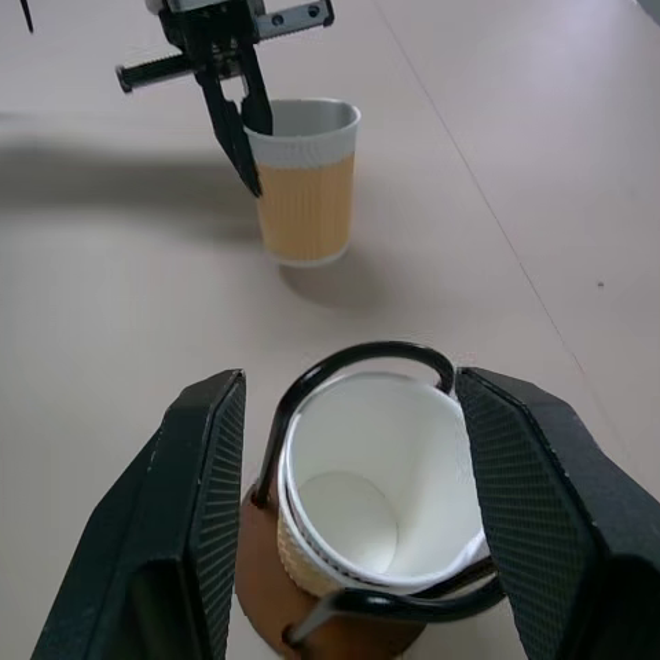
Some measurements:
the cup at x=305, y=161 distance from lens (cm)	29.0
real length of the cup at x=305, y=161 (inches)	3.8
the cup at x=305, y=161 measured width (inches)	2.1
